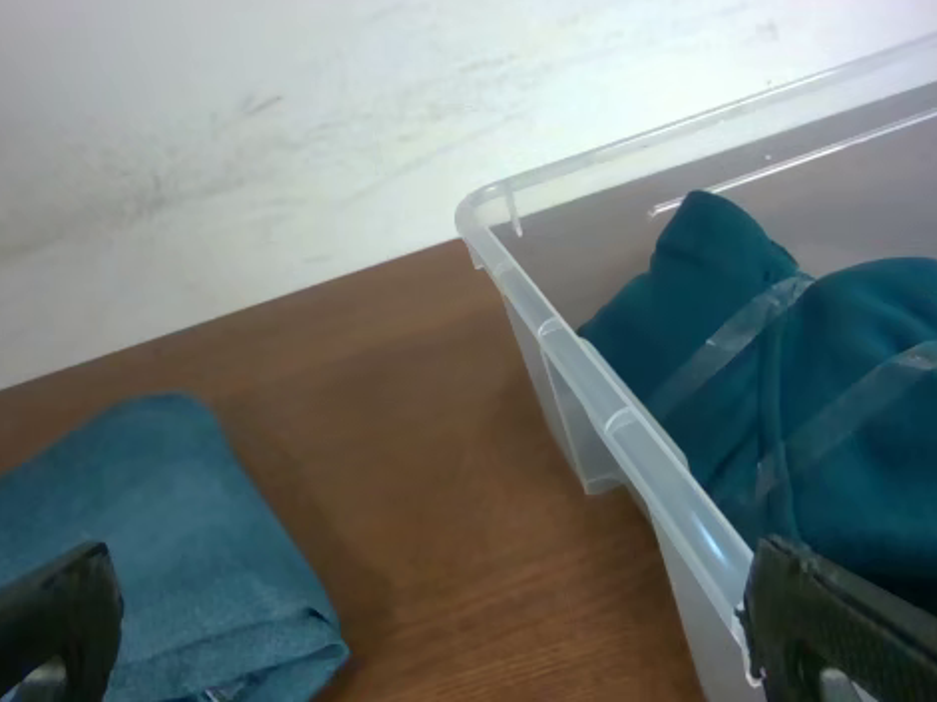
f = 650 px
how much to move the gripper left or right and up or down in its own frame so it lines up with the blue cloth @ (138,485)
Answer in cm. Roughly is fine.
15 cm to the left / 14 cm down

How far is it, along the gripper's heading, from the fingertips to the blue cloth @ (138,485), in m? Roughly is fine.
around 0.19 m

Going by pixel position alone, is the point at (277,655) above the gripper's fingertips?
no

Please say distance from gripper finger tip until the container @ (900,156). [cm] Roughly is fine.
around 37 cm

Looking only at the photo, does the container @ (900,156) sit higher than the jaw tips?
yes

